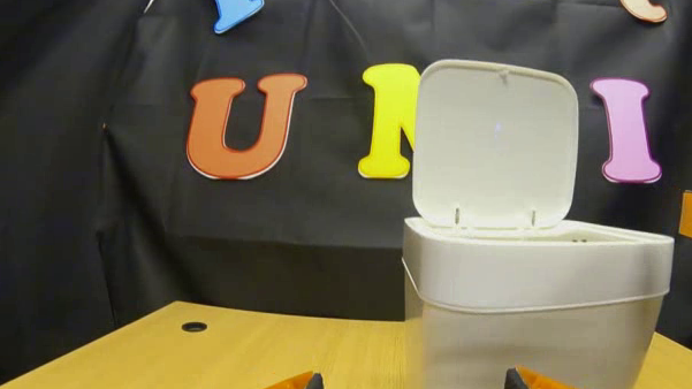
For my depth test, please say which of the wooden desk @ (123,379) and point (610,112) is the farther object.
Point (610,112)
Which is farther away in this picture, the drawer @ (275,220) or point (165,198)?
Drawer not visible
